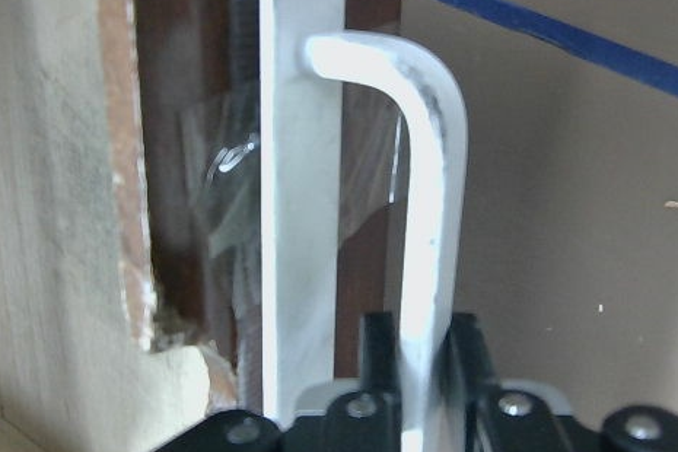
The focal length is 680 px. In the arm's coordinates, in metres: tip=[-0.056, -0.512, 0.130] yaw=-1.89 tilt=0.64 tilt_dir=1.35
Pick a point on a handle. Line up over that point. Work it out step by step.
Handle: pixel (426, 217)
Where the gripper would land: (612, 213)
Offset right in the image: about 0.015 m (measured parallel to the ground, though from here the point appears left of the landing spot)
Offset up in the image: about 0.041 m
Image right, in the arm's axes = (cos(yaw), sin(yaw)) = (cos(-1.89), sin(-1.89)) = (-0.314, -0.949)
Image up, in the arm's axes = (-sin(yaw), cos(yaw)) = (0.949, -0.314)
Move = offset right * image right + offset up * image up = 0.015 * (-0.314, -0.949) + 0.041 * (0.949, -0.314) = (0.034, -0.027) m
Target = tip + move = (-0.056, -0.512) + (0.034, -0.027) = (-0.022, -0.539) m
Distance to move = sqrt(0.034^2 + (-0.027)^2) = 0.043 m
Lined up before moving (within 0.02 m)? 0.043 >= 0.02, so no
